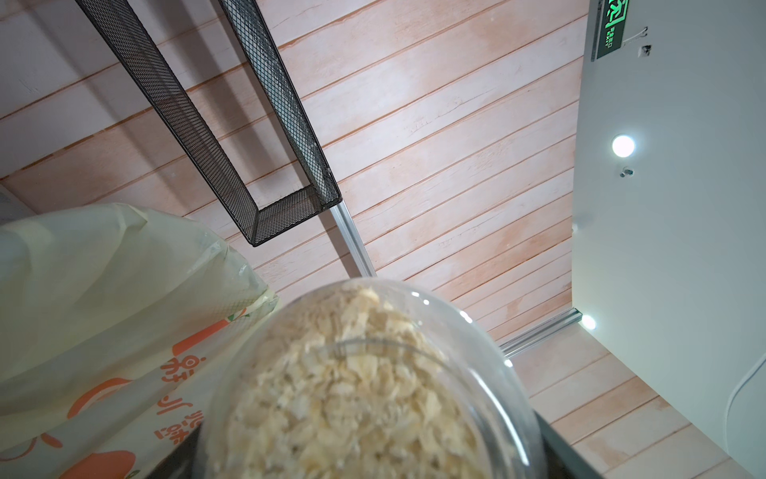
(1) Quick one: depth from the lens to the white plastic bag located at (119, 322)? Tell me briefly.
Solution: 6.5 in.
